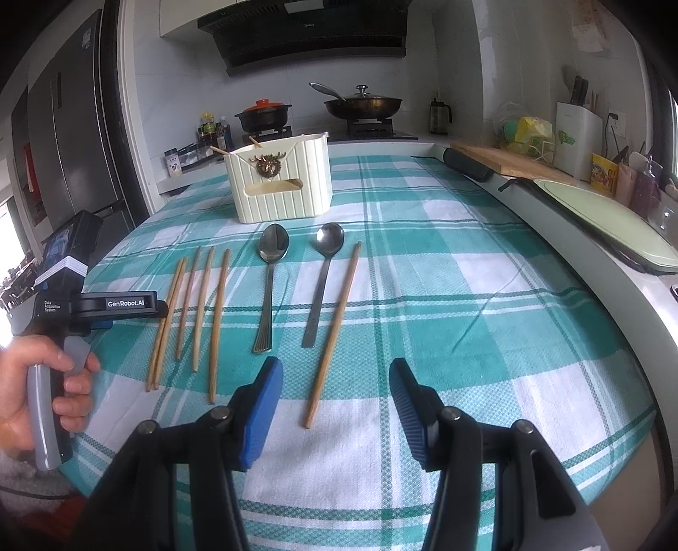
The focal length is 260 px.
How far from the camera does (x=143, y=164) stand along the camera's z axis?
69.0 cm

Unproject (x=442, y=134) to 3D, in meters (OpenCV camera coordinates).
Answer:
(0.524, -0.771, 1.020)

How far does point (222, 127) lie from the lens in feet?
3.490

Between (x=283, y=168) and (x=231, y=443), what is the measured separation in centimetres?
37.6

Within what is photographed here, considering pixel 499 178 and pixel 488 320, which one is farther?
pixel 499 178

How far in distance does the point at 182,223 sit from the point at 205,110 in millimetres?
1092

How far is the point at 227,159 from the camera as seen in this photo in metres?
0.349

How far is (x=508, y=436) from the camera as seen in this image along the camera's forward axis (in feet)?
0.208

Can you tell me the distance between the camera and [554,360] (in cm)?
15.4

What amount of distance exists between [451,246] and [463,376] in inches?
7.41

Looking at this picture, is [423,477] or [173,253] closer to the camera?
[423,477]

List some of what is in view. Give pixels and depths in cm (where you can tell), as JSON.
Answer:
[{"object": "fridge", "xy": [71, 140]}, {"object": "cutting board", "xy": [500, 163], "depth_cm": 37.8}, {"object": "clay pot", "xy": [263, 114], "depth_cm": 84.9}, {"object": "pale green tray", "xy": [606, 221]}, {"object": "pan", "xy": [364, 106], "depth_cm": 78.5}, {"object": "cream utensil holder", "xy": [281, 186], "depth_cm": 37.8}]

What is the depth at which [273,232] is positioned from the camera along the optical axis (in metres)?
0.327

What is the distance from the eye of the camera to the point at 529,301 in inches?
8.30

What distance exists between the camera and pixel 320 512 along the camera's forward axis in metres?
0.103

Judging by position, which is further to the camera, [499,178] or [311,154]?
[499,178]

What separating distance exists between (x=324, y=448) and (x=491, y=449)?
0.102 metres

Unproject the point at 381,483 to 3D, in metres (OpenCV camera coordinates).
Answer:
(0.026, 0.105, 0.115)
